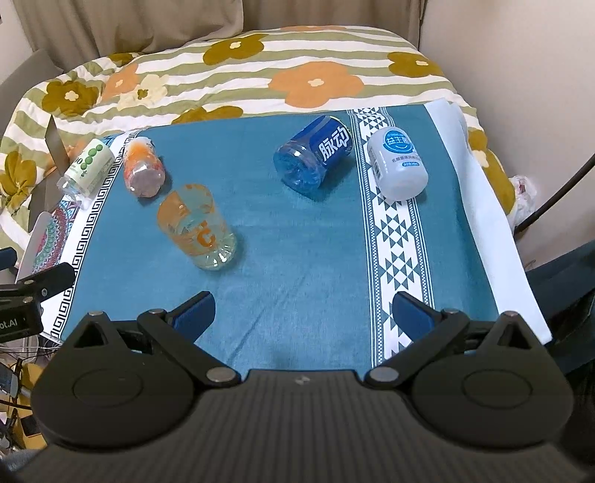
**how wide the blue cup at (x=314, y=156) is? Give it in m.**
~0.059 m

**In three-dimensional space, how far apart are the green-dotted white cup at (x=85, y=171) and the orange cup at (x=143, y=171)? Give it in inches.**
~5.6 in

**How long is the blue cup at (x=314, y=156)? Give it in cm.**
~10.3 cm

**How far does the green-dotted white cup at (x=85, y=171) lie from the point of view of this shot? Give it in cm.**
~34.0 cm

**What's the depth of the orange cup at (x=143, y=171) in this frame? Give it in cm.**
~31.8 cm

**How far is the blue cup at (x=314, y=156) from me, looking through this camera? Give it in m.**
~0.299 m

